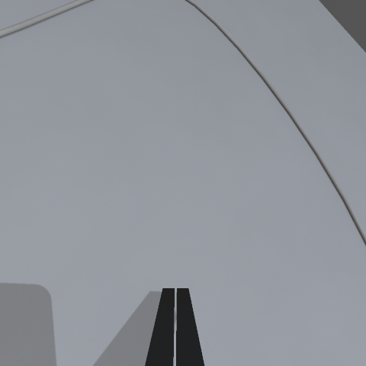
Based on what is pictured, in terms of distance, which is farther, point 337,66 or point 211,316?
point 337,66

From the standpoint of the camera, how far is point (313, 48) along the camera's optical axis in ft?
1.112

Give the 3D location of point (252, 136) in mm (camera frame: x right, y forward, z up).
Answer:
(42, 238, 28)

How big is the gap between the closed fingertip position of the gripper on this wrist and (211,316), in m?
0.025

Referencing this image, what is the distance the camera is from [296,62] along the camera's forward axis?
1.020ft

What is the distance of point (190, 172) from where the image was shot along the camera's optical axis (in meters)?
0.200

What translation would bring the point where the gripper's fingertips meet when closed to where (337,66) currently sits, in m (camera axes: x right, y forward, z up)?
(0.136, 0.195, 0.144)

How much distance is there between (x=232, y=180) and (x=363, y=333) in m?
0.102

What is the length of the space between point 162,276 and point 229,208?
0.179 ft

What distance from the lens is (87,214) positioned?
162 millimetres

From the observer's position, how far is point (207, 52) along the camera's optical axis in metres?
0.260

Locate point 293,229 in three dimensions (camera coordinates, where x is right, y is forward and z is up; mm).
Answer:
(60, 215, -25)

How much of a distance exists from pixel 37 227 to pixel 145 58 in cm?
12.1

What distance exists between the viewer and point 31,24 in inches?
7.71

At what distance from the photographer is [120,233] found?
164mm

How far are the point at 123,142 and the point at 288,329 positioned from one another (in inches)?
4.50

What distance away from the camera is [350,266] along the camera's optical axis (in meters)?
0.222

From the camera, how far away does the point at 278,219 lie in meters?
0.213

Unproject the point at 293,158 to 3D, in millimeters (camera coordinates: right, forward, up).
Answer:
(69, 247, 15)

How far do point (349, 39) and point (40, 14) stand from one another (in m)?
0.299
